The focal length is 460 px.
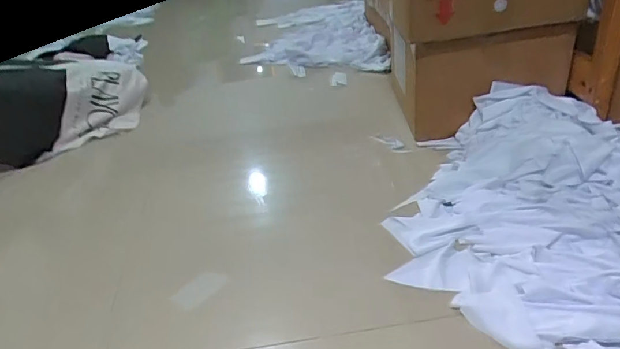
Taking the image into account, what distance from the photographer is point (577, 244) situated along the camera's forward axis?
74.2cm

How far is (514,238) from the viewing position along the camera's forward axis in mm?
775

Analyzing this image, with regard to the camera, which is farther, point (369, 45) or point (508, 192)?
point (369, 45)

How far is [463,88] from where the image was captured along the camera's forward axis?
1078 mm

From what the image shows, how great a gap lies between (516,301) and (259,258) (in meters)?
0.87

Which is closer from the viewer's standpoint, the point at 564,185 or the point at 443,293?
the point at 443,293

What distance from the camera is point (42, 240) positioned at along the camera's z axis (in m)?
1.30

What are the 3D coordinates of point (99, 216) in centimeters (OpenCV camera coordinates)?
(-60.0, 11.9, 131.2)

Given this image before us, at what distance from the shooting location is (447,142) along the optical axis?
3.611 feet

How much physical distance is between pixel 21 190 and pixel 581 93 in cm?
141.4

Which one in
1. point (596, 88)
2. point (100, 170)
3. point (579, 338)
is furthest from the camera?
point (100, 170)

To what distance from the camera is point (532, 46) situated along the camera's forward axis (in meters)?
1.05

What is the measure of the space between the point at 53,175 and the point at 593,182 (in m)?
1.27

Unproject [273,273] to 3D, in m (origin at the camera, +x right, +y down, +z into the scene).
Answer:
(-0.107, 0.292, 1.367)

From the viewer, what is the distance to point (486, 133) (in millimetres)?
1037

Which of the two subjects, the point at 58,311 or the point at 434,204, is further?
the point at 58,311

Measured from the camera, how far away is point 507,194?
87.5cm

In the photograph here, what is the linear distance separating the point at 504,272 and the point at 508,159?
1.034 ft

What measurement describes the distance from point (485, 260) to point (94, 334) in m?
1.21

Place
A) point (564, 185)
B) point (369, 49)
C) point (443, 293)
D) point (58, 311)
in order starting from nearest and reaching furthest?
point (443, 293), point (564, 185), point (58, 311), point (369, 49)

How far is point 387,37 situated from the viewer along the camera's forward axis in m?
1.58

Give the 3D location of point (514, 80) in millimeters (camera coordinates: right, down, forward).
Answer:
(493, -228, 1112)

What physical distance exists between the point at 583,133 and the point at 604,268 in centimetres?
37.9
